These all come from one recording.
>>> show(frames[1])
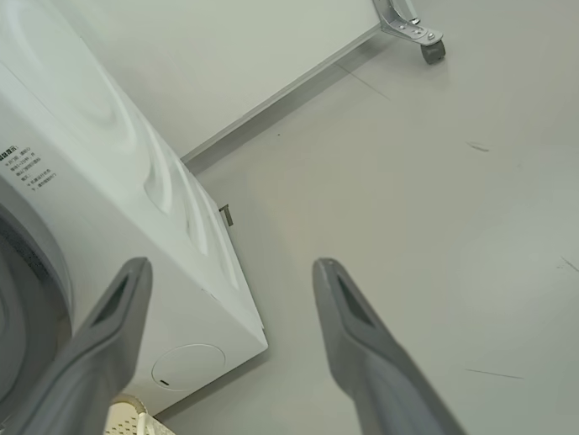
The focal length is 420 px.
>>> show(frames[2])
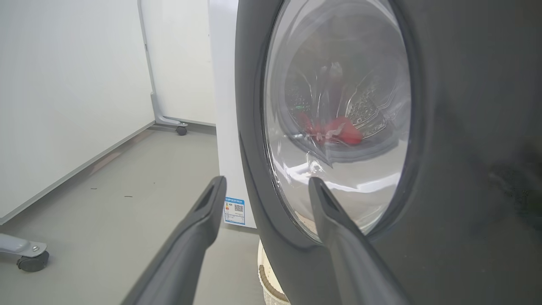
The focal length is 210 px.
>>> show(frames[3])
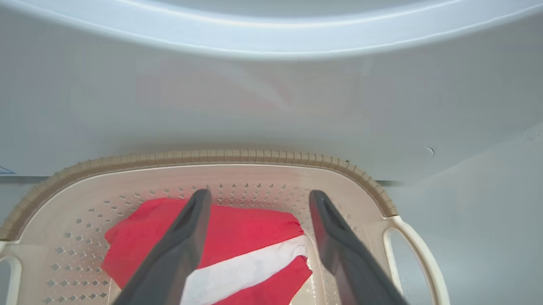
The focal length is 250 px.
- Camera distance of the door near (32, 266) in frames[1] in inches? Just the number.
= 13.1
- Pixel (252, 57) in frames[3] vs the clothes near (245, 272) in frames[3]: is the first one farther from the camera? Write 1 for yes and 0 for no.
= 0
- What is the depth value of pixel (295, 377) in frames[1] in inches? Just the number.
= 22.6
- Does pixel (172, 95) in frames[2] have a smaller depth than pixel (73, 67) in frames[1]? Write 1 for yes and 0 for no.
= 0
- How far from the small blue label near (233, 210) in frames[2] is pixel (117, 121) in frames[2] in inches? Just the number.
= 27.5
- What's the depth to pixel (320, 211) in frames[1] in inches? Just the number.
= 30.9
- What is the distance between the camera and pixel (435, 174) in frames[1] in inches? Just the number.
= 28.6
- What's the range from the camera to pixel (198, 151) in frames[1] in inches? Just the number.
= 40.3
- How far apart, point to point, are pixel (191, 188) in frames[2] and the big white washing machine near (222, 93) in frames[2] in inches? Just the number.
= 19.6
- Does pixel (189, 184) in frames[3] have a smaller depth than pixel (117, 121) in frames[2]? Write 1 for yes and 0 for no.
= 1
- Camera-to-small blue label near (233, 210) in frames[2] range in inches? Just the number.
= 23.1
